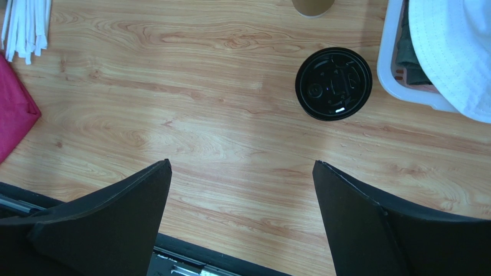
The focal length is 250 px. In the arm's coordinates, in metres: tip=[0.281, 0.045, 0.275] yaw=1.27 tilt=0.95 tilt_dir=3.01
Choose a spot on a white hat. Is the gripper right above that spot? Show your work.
White hat: at (455, 51)
Spot straight below the gripper: (280, 154)
Error right in the picture ≈ 0.189 m
Error up in the picture ≈ 0.106 m
Picture right, in the arm's axes = (cos(yaw), sin(yaw)) = (cos(1.27), sin(1.27)) = (0.296, 0.955)
Picture up, in the arm's axes = (-sin(yaw), cos(yaw)) = (-0.955, 0.296)
Move = error right × picture right + error up × picture up = 0.189 × (0.296, 0.955) + 0.106 × (-0.955, 0.296) = (-0.045, 0.212) m
New position = tip + move = (0.281, 0.045) + (-0.045, 0.212) = (0.236, 0.257) m
Length of the move = √((-0.045)² + 0.212²) = 0.217 m
Lined up (within 0.02 m)? 0.217 ≥ 0.02, so no
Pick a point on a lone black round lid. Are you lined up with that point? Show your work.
Lone black round lid: at (333, 83)
Spot straight below the gripper: (280, 154)
Error right in the picture ≈ 0.077 m
Error up in the picture ≈ 0.093 m
Picture right, in the arm's axes = (cos(yaw), sin(yaw)) = (cos(1.27), sin(1.27)) = (0.296, 0.955)
Picture up, in the arm's axes = (-sin(yaw), cos(yaw)) = (-0.955, 0.296)
Move = error right × picture right + error up × picture up = 0.077 × (0.296, 0.955) + 0.093 × (-0.955, 0.296) = (-0.066, 0.101) m
New position = tip + move = (0.281, 0.045) + (-0.066, 0.101) = (0.215, 0.146) m
Length of the move = √((-0.066)² + 0.101²) = 0.121 m
Lined up (within 0.02 m)? 0.121 ≥ 0.02, so no
